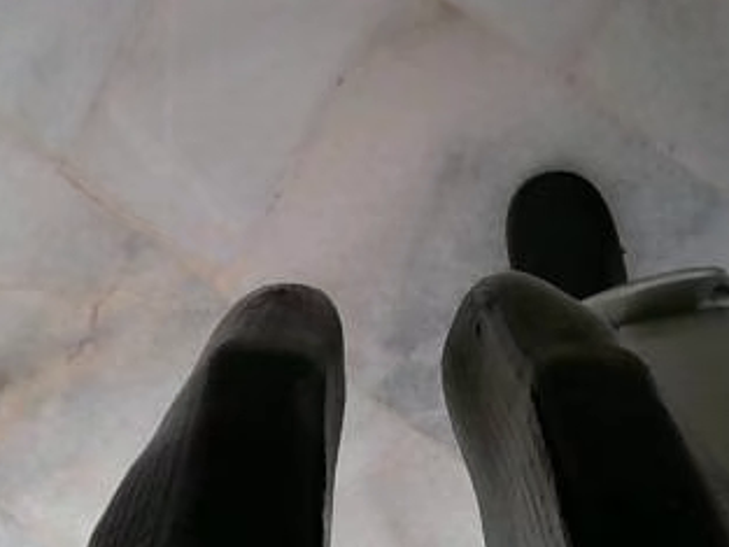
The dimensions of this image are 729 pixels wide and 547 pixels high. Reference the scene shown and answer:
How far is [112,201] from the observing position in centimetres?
69.0

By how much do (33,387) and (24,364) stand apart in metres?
0.02

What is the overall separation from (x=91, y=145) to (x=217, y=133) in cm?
9.6

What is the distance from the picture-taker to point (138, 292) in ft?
2.28

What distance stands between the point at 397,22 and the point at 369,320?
208 millimetres

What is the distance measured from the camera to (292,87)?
66.4cm

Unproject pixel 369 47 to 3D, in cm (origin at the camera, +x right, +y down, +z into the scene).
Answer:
(0.3, -15.6, 65.5)

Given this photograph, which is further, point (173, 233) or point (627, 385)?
point (173, 233)

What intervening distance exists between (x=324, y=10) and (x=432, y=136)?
11.5cm

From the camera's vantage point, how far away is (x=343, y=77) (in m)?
0.66

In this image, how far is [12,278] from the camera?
0.71 meters

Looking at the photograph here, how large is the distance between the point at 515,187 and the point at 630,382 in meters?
0.59

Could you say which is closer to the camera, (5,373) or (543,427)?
(543,427)

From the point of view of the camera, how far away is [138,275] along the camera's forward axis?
0.69m

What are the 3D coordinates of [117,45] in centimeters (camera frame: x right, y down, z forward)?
(-17.9, -16.5, 67.7)

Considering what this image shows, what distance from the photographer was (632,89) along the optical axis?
2.108ft

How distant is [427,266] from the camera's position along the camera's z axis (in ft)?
2.19

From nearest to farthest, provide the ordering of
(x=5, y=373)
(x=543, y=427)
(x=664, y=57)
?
(x=543, y=427), (x=664, y=57), (x=5, y=373)

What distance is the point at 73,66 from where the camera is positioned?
26.88 inches

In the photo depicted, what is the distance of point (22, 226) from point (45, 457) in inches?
6.92

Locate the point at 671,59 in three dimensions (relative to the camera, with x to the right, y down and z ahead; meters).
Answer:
(0.204, -0.143, 0.639)

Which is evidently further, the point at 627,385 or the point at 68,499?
the point at 68,499

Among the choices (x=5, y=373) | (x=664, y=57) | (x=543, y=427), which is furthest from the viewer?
(x=5, y=373)
